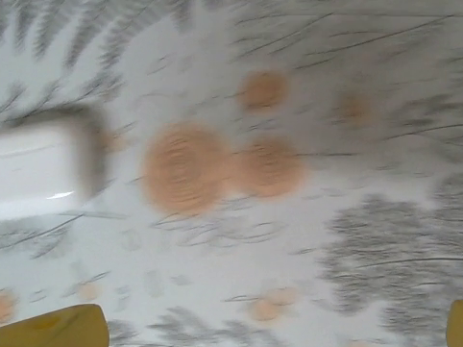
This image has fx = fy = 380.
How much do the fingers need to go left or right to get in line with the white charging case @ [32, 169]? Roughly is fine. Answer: Left 12 centimeters.
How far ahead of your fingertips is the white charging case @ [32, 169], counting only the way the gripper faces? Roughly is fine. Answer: 10 centimeters.
